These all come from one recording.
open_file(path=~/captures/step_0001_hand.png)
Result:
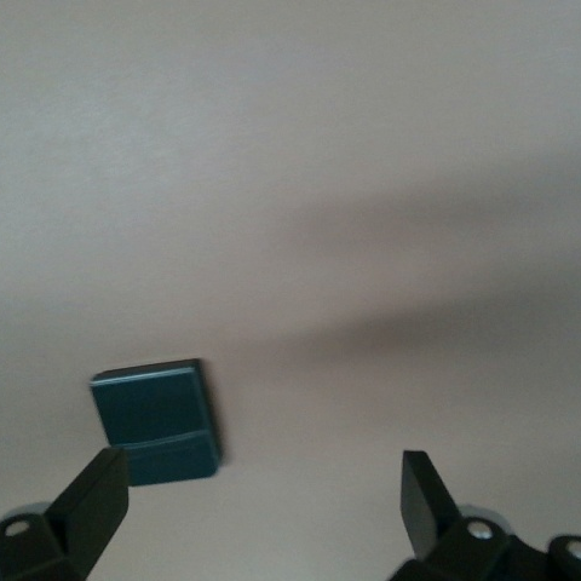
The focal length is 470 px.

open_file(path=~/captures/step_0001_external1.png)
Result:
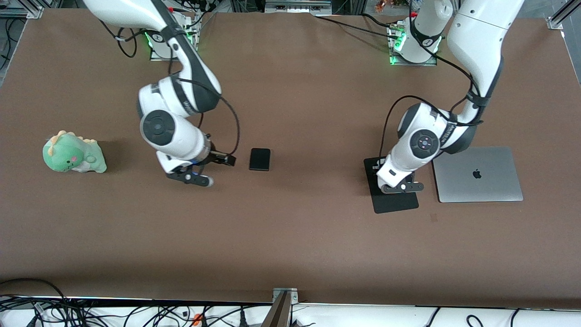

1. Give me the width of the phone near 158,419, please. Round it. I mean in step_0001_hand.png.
Around 7 cm across.
